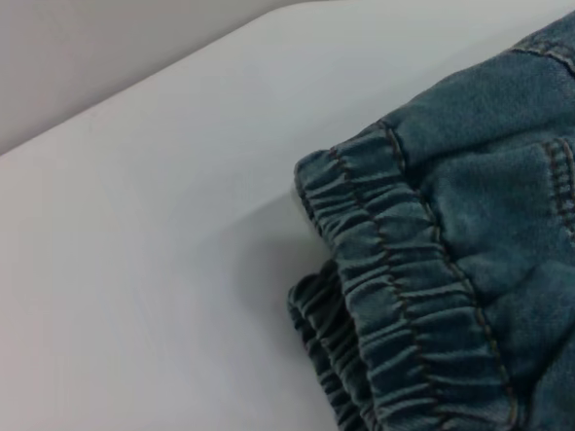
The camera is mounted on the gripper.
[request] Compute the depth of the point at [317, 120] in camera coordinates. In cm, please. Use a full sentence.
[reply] Relative to the camera, the point at [317, 120] sits at a depth of 29.6 centimeters.
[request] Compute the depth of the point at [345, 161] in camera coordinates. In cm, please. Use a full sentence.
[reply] Relative to the camera, the point at [345, 161] sits at a depth of 23.8 centimeters.
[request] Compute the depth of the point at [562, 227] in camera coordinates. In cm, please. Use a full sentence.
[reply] Relative to the camera, the point at [562, 227] sits at a depth of 22.4 centimeters.
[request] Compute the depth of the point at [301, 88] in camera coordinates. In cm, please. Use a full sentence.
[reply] Relative to the camera, the point at [301, 88] sits at a depth of 30.6 centimeters.
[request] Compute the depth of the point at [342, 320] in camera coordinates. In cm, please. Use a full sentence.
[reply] Relative to the camera, the point at [342, 320] sits at a depth of 23.9 centimeters.
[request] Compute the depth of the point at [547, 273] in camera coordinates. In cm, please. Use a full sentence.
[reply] Relative to the camera, the point at [547, 273] sits at a depth of 21.5 centimeters.
